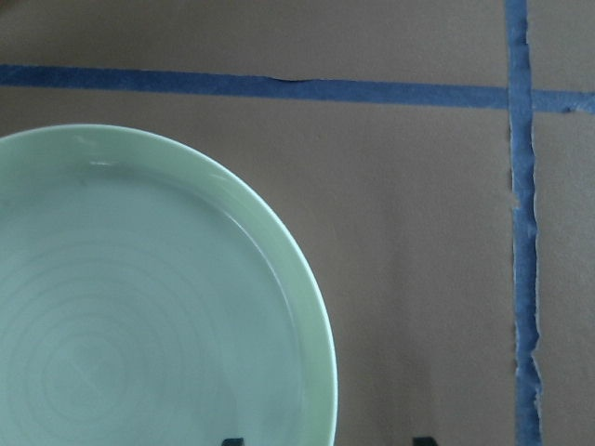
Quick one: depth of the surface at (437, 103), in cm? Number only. 17.9
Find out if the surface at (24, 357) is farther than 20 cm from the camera No
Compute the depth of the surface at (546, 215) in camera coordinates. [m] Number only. 0.170
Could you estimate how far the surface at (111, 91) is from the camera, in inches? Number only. 7.2
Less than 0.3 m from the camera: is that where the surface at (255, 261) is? Yes
